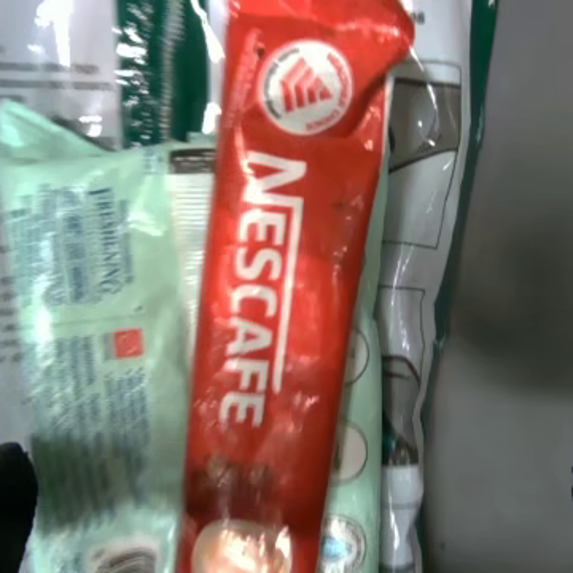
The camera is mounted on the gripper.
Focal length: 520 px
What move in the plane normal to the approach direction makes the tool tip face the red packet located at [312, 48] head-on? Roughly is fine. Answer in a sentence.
Getting the TCP in line with the red packet located at [312, 48] takes 0 inches right and 3 inches up.
